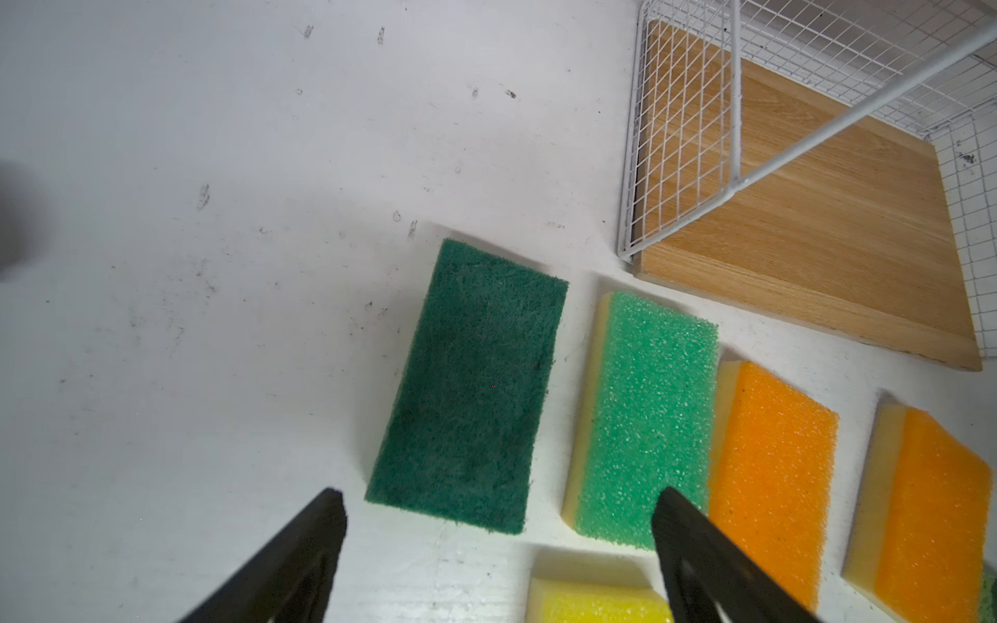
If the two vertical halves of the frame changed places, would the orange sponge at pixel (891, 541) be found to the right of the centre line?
No

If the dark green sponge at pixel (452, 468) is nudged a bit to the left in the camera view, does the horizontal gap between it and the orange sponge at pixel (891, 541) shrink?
No

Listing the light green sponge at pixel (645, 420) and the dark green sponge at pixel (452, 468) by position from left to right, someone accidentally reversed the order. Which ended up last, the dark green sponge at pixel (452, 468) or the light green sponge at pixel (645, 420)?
The dark green sponge

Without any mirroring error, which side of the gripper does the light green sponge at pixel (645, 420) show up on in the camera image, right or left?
Right

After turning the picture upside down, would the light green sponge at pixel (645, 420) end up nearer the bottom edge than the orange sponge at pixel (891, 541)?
Yes

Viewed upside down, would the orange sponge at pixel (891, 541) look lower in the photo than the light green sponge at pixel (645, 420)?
No

